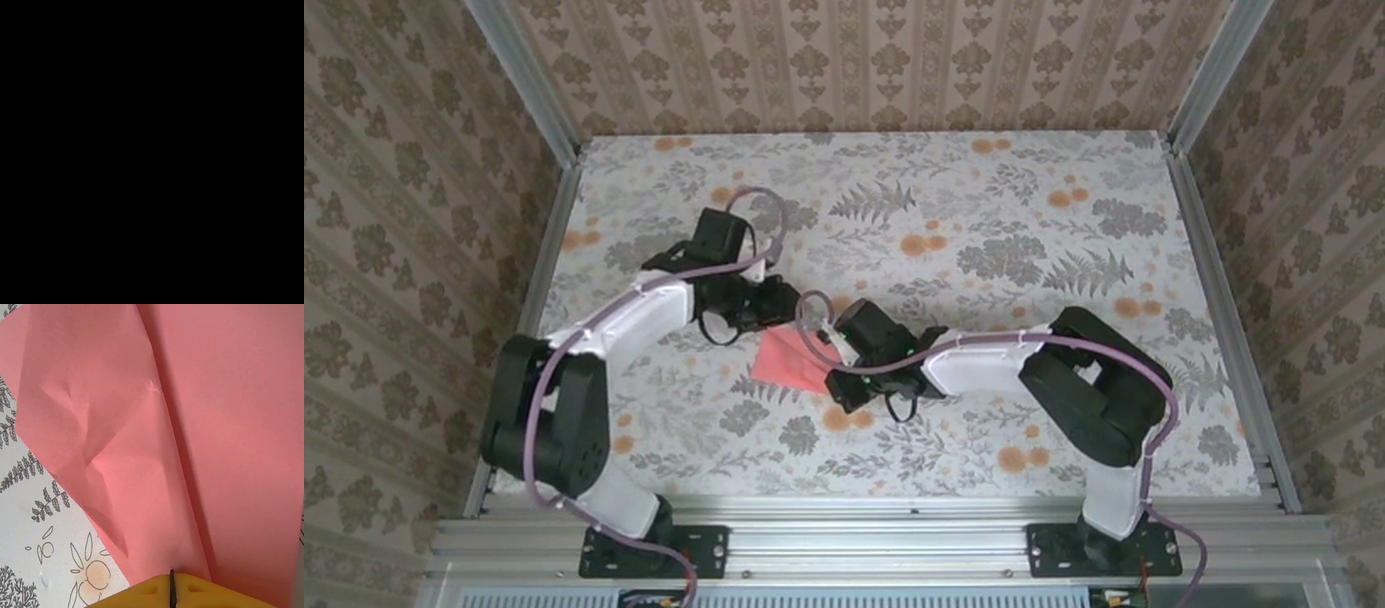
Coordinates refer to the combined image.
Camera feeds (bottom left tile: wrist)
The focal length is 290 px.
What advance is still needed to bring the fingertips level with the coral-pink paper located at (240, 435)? 19 millimeters.
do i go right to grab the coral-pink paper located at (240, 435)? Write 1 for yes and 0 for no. 1
